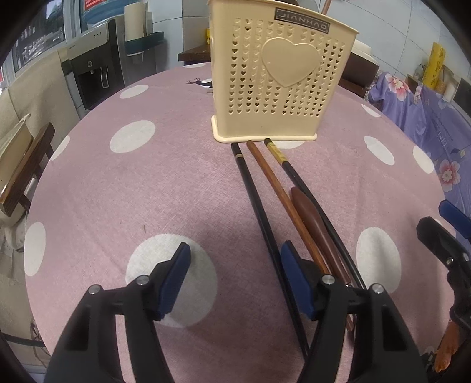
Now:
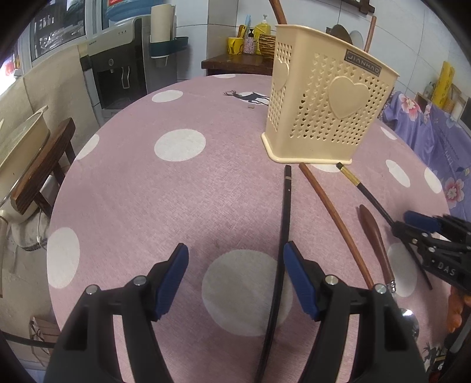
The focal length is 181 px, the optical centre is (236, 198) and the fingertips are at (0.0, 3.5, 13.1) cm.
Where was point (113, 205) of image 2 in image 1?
[71, 199]
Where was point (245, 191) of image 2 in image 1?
[180, 174]
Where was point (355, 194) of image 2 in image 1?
[317, 171]
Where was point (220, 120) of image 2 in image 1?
[175, 108]
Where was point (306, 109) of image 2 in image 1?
[239, 80]
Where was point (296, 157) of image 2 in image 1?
[243, 135]
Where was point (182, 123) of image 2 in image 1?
[139, 116]
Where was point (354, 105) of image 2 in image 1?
[302, 69]
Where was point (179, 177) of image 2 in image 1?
[124, 167]
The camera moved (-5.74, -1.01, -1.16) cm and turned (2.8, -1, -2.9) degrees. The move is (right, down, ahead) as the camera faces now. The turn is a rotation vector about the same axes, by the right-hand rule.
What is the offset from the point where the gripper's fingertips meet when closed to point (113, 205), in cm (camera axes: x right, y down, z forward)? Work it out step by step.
In image 1: (71, 199)
Lens distortion: too large to triangulate
Depth by eye ≈ 15.5 cm
Right of the camera ≈ -12.7 cm
Down from the camera ≈ 0.8 cm
From the fingertips = (right, down, depth) − fingertips = (-12.7, 0.8, 15.5) − (0.0, 3.5, 13.1) = (-12.7, -2.7, 2.4) cm
Between the fingers? no
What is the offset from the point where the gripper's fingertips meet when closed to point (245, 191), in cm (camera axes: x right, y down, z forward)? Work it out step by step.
In image 1: (180, 174)
Lens distortion: small
Without the rotation = (180, 174) rotated by (-2.8, 1, 2.9) degrees = (185, 180)
Parallax in x = 185 − 245 = -60 px
Pixels from centre = 185 − 236 = -51 px
Depth = (focal length × move right − pixels from centre × move ahead) / parallax = (181 × (-5.74) − (-51) × (-1.16)) / (-60) = (-1038.94 − 59.16) / (-60) = -1098.1 / (-60) = 18.3 cm
Right of the camera = (x − centre x) × depth / focal length = (245 − 236) × 18.3 / 181 = 0.9 cm
Down from the camera = (y − centre y) × depth / focal length = (191 − 198) × 18.3 / 181 = -0.7 cm
From the fingertips = (right, down, depth) − fingertips = (0.9, -0.7, 18.3) − (0.0, 3.5, 13.1) = (0.9, -4.2, 5.2) cm
Between the fingers? no
